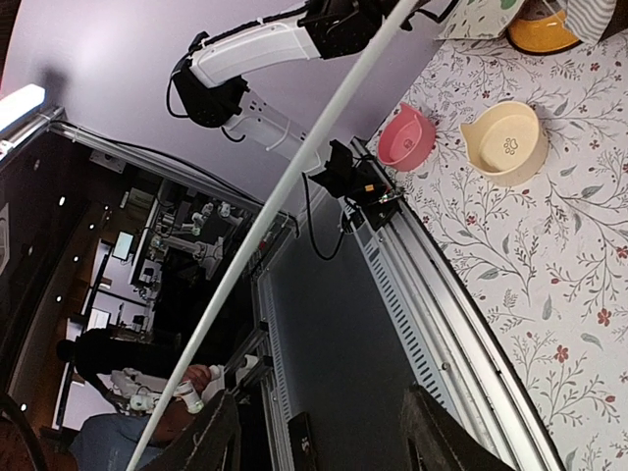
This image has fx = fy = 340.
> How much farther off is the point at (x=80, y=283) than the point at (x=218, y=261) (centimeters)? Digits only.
234
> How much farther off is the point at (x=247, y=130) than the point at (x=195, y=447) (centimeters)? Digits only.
45
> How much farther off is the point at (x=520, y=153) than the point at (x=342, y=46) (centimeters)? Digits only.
8
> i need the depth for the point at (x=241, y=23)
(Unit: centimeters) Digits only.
62
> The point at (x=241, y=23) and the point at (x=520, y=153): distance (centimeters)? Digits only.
61
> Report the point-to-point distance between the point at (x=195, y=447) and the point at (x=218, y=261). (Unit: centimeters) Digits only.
143
